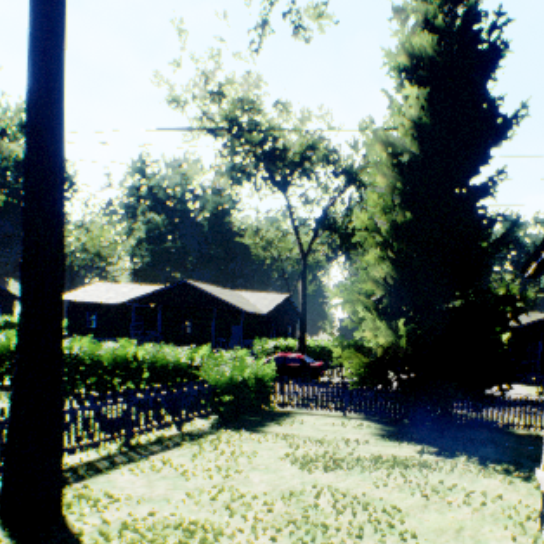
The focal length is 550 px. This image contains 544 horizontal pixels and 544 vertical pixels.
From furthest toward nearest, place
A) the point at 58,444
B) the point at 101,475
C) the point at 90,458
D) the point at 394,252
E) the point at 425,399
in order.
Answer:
the point at 394,252 → the point at 425,399 → the point at 90,458 → the point at 101,475 → the point at 58,444

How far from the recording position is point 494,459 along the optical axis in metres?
13.1

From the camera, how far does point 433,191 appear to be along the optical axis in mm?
19614

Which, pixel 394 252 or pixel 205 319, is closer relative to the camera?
pixel 394 252

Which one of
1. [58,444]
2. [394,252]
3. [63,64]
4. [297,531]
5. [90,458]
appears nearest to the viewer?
[297,531]

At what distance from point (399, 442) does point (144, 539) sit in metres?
9.41

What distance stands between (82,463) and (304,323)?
94.2 ft

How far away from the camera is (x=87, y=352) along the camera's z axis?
22852mm

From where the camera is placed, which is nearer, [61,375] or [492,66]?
[61,375]

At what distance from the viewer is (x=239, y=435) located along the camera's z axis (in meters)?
15.3

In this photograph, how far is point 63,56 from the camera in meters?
9.65

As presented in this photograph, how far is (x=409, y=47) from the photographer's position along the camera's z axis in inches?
755

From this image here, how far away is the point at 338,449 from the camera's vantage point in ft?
47.0

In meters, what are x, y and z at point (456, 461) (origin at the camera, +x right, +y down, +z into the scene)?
(4.75, 4.91, 13.25)

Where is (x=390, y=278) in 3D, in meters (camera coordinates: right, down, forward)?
(3.94, 0.23, 18.08)

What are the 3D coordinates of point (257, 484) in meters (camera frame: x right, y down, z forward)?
(-0.29, 4.25, 10.79)

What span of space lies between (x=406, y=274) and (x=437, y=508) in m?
9.36

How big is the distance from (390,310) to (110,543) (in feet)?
44.6

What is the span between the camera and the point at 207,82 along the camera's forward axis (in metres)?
39.3

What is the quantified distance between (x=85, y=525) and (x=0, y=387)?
17924 millimetres

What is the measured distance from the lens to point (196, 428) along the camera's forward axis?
16651 millimetres

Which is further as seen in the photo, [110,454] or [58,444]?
[110,454]

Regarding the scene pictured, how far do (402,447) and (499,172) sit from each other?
9494mm
